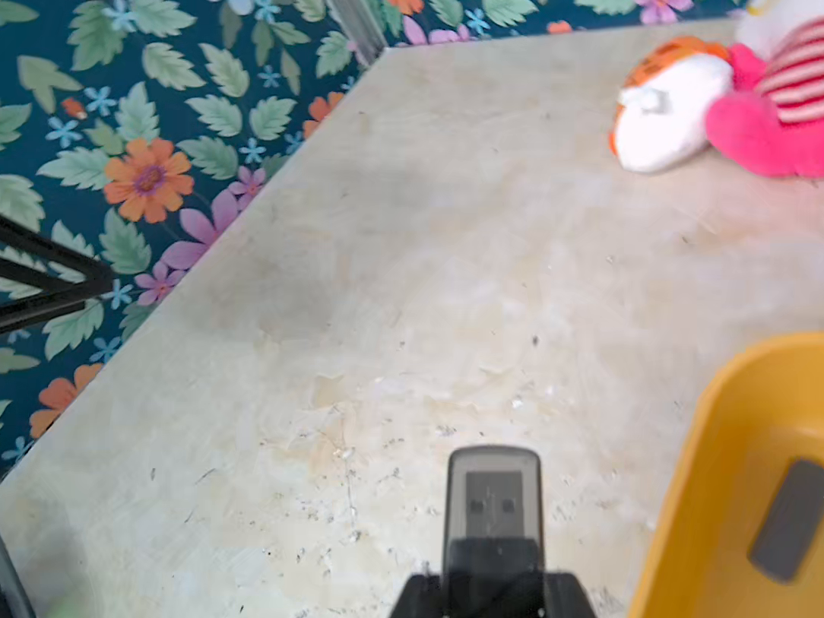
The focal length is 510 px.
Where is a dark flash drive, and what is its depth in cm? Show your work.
Pixel: (800, 501)
Opposite edges: (767, 575), (819, 464)
Size in the image = √((819 − 767)² + (575 − 464)²) = 123 px
True size ≈ 5.7 cm
Depth = focal length × true size / size in the image = 510 × 5.7 / 123 = 23.6 cm
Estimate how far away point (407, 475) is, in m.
0.34
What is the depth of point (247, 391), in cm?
45.3
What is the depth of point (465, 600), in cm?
8.4
